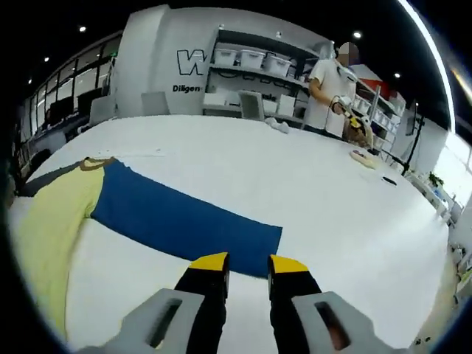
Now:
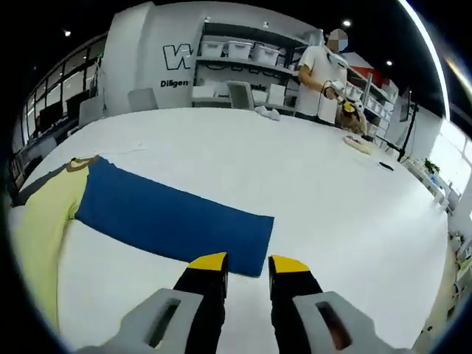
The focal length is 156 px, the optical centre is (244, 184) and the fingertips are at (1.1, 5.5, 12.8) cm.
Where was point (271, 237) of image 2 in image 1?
[279, 246]
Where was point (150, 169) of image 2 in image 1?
[163, 174]
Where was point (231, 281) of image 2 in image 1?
[231, 281]
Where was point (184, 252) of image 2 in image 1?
[196, 254]
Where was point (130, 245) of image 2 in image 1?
[145, 245]
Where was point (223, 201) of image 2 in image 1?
[233, 210]
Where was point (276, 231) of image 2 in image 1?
[284, 241]
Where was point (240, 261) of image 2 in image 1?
[247, 265]
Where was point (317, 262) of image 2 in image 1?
[322, 270]
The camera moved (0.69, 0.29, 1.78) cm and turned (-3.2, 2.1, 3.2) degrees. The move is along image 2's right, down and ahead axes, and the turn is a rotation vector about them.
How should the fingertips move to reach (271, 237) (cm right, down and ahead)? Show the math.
In image 1: (279, 246)
Lens distortion: small
Corrected for the turn = (279, 246) rotated by (3.2, -2.1, -3.2) degrees = (275, 234)
Shift in x = 275 - 271 = 4 px, too small to triangulate
Depth: about 18.4 cm
Right of the camera: about 3.2 cm
Down from the camera: about 6.6 cm
From the fingertips = (right, down, depth) - fingertips = (3.2, 6.6, 18.4) - (1.1, 5.5, 12.8) = (2.1, 1.1, 5.6) cm
Between the fingers? no
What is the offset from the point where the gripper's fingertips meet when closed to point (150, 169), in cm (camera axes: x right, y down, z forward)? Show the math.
In image 1: (163, 174)
Lens distortion: too large to triangulate
Depth: about 26.3 cm
Right of the camera: about -18.3 cm
Down from the camera: about -2.9 cm
From the fingertips = (right, down, depth) - fingertips = (-18.3, -2.9, 26.3) - (1.1, 5.5, 12.8) = (-19.4, -8.4, 13.5) cm
Between the fingers? no
